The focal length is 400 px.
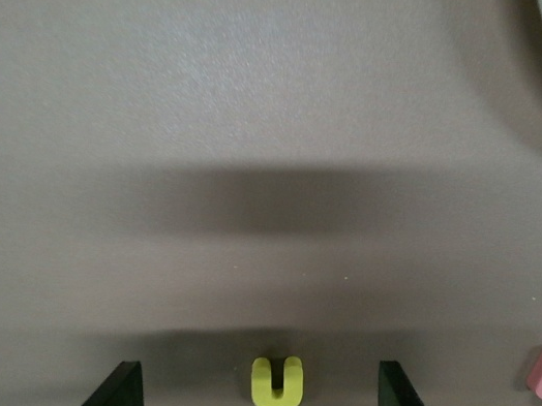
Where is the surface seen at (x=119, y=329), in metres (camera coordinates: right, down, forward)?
(-0.068, 0.056, 0.179)

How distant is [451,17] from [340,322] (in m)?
0.14

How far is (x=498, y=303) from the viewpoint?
0.594 ft

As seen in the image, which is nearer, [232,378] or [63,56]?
[63,56]

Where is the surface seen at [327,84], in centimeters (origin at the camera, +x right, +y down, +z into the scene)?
(2.3, -4.8, 16.3)

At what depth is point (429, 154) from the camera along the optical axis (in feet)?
0.55

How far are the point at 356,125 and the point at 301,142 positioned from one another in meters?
0.02

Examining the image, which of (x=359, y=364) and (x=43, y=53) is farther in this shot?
(x=359, y=364)

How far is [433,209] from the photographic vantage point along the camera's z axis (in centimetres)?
17.2

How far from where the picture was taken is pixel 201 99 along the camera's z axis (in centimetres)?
16.3

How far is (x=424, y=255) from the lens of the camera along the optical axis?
0.18m

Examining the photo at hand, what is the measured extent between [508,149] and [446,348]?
96mm

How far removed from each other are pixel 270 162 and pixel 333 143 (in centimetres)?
2.7

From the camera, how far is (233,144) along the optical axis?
0.545ft

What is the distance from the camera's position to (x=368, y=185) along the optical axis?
0.558 ft

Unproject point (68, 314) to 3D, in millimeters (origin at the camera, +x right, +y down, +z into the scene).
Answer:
(-89, 49, 177)

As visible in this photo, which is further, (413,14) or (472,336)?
(472,336)

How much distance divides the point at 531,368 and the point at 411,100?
0.14 meters

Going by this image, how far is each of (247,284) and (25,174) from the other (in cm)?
10.2

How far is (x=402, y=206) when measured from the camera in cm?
17.2

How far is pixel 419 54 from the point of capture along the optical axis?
16.1 centimetres
